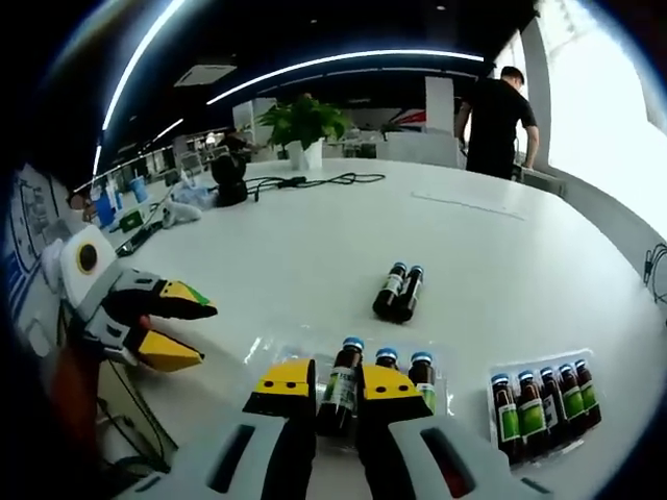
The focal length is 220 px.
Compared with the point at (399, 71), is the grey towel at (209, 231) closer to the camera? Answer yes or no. This image doesn't seem to have a grey towel in it.
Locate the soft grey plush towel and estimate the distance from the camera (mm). The camera can't see the soft grey plush towel from here.
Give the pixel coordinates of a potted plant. (302, 123)
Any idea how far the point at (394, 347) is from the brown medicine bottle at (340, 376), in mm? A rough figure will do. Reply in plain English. Straight-line distance, the point at (394, 347) to the brown medicine bottle at (340, 376): 74 millimeters.
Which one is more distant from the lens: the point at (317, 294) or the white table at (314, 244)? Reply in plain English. Of the point at (317, 294) and the white table at (314, 244), the camera is farther from the white table at (314, 244).
